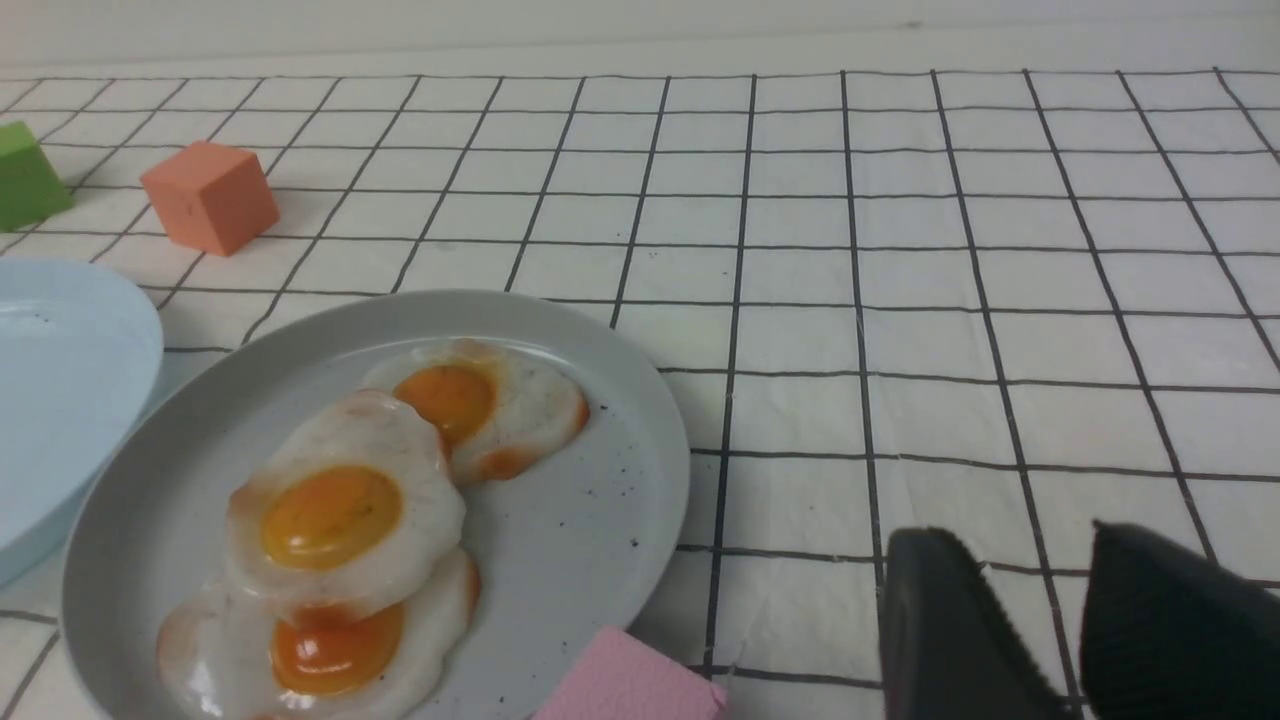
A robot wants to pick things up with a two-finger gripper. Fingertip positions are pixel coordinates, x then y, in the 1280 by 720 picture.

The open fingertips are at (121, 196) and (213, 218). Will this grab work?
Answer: No

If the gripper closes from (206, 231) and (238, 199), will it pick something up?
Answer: No

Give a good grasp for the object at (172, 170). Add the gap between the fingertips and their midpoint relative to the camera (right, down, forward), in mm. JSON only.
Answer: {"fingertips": [[142, 223], [247, 243]], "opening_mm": 59, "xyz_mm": [-206, -64, 404]}

